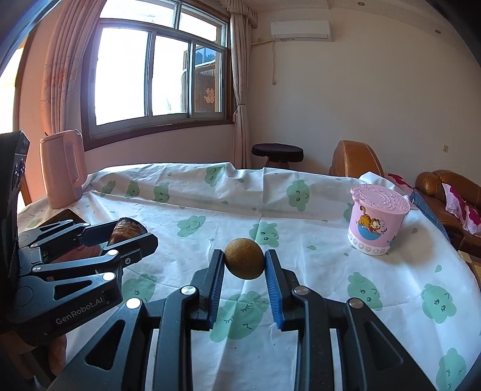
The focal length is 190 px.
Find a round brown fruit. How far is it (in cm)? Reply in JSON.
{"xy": [244, 257], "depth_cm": 11.1}
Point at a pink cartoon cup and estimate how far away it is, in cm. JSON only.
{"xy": [379, 209], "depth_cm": 19.5}
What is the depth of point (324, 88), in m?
1.76
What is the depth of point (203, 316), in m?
0.07
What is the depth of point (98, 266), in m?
0.08
